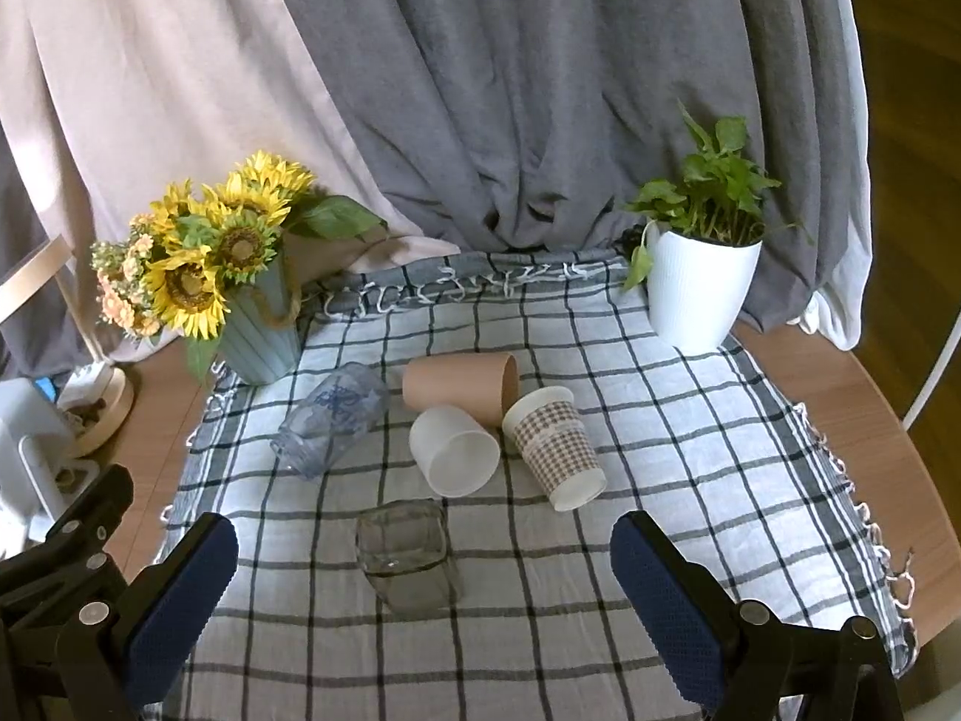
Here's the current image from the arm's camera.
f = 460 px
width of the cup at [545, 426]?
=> Close to 5.6 cm.
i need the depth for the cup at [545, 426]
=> I'd estimate 37.0 cm.
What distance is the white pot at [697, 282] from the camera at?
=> Somewhere near 40.9 cm.
